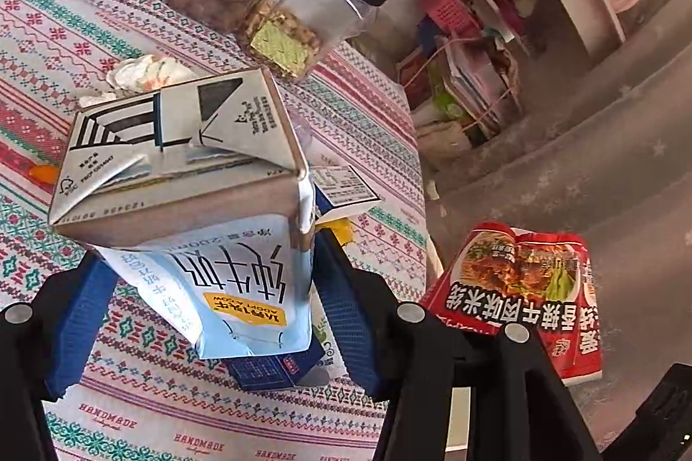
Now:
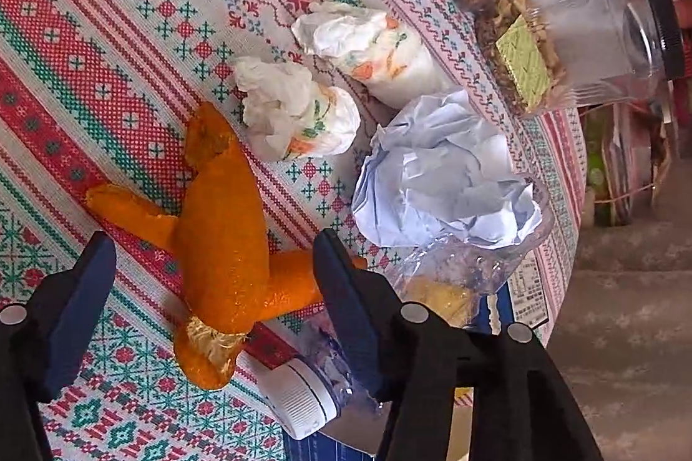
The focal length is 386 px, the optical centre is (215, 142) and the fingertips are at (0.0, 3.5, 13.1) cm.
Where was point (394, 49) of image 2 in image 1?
[158, 71]
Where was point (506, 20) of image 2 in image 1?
[256, 27]
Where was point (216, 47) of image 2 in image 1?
[71, 99]
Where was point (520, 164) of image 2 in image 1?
[300, 111]
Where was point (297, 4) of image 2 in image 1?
[107, 67]
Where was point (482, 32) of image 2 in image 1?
[241, 41]
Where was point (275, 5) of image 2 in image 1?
[96, 71]
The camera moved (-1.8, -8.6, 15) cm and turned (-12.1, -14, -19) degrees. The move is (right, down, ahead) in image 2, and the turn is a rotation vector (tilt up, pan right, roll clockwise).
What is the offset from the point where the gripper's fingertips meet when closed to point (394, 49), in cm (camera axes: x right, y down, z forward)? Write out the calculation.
In image 1: (158, 71)
Lens distortion: too large to triangulate
Depth by eye: about 15.2 cm
Right of the camera: about 7.8 cm
Down from the camera: about -4.1 cm
Offset = (right, down, depth) - fingertips = (7.8, -4.1, 15.2) - (0.0, 3.5, 13.1) = (7.8, -7.6, 2.1) cm
Between the fingers? no
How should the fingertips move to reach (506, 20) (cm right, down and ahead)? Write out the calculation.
In image 1: (256, 27)
Lens distortion: too large to triangulate
Depth by eye: about 21.0 cm
Right of the camera: about 21.2 cm
Down from the camera: about -8.9 cm
Offset = (right, down, depth) - fingertips = (21.2, -8.9, 21.0) - (0.0, 3.5, 13.1) = (21.2, -12.4, 7.9) cm
Between the fingers? no
